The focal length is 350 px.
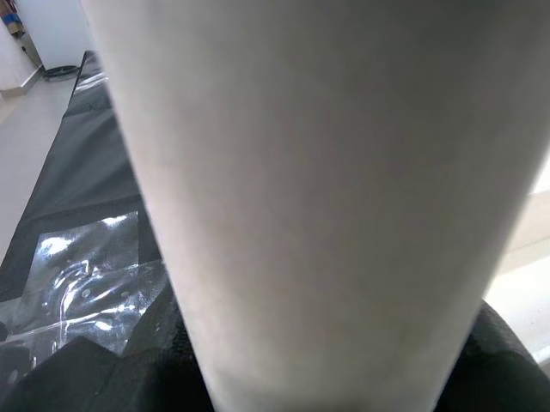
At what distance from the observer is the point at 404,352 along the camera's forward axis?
6.2 cm

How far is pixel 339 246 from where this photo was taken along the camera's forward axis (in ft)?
0.165

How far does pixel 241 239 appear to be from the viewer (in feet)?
0.168

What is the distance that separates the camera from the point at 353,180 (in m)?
0.046

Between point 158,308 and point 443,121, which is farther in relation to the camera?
point 158,308

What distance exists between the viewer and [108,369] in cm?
6.1

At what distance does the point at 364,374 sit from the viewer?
0.205 feet

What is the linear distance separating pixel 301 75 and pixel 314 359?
46mm

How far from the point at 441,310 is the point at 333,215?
1.14 inches

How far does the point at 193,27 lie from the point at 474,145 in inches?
1.49

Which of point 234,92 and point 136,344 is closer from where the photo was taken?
point 234,92

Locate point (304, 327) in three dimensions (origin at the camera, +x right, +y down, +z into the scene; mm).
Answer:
(4, 20, 57)

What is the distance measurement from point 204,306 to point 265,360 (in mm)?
14

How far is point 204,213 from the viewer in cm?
5.1

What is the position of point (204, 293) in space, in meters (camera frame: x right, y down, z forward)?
(-0.013, 0.015, 0.059)

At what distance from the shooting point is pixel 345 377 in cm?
6.2

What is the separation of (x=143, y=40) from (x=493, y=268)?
66 millimetres

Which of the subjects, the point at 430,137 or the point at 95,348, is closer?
the point at 430,137

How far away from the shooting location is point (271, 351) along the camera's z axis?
60 mm

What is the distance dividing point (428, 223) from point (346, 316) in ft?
0.064

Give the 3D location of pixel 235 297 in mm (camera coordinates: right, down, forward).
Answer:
(-7, 15, 56)
